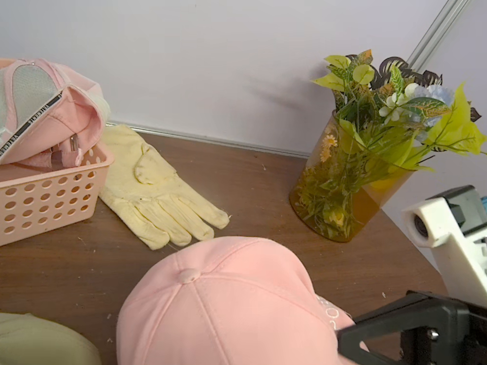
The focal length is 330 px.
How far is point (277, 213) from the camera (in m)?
0.57
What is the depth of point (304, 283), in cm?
22.4
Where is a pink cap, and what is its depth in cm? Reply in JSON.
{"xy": [230, 346], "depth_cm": 16.6}
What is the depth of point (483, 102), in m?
0.65
